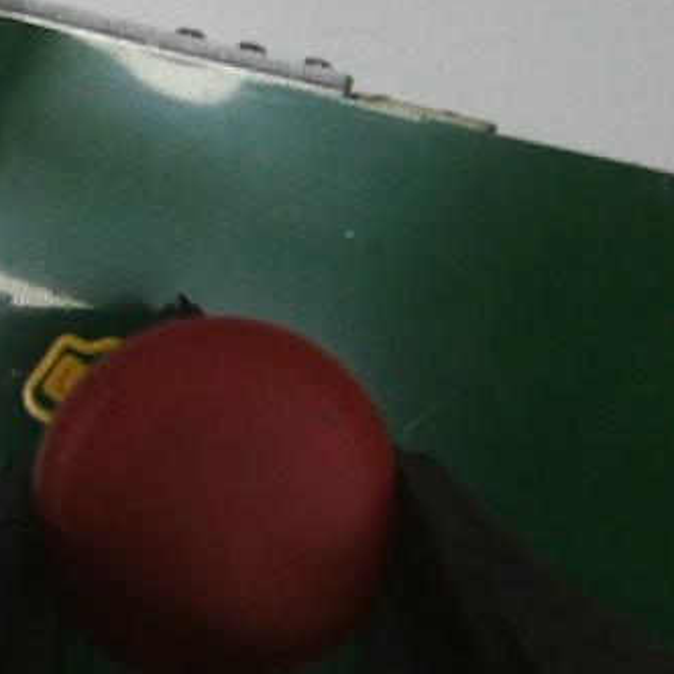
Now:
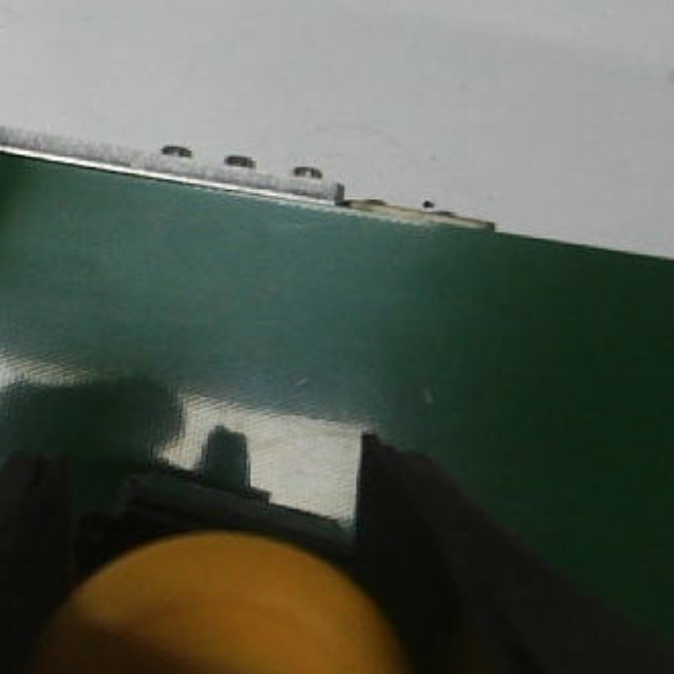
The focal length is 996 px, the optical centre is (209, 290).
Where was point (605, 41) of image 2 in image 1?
out of view
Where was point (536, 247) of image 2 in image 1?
[534, 154]
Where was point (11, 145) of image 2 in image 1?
[28, 13]
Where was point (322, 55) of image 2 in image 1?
out of view
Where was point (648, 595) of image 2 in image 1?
[609, 489]
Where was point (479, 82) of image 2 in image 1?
out of view
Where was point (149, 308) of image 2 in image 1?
[156, 189]
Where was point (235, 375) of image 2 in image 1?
[234, 259]
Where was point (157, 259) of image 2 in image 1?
[166, 141]
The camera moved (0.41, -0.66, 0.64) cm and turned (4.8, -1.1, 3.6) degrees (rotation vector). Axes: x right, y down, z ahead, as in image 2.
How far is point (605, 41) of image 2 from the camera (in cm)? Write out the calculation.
Match in image 1: out of view, so can't triangulate
Depth by eye ≈ 29.0 cm
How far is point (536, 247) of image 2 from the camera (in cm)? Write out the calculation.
Match in image 1: (534, 154)
Lens distortion: small
Without the rotation = (534, 154) rotated by (-4.8, 1.1, -3.6) degrees = (546, 217)
Parallax in y = 217 − 247 = -30 px
Pixels from centre = 217 − 290 = -73 px
Depth = (focal length × move down − pixels from centre × move ahead) ÷ parallax = (996 × (-0.66) − (-73) × 0.64) ÷ (-30) = (-657.36 − (-46.72)) ÷ (-30) = -610.64 ÷ (-30) = 20.4 cm
